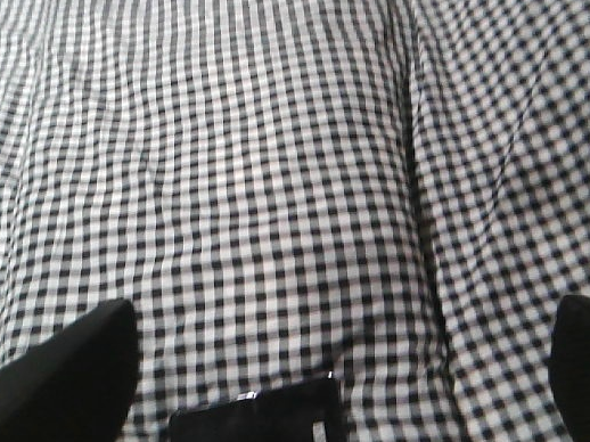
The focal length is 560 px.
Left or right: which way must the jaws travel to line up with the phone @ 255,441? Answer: Left.
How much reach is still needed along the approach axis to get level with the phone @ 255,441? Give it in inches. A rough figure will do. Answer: 11 inches.
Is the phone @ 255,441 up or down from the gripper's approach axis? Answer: Down.
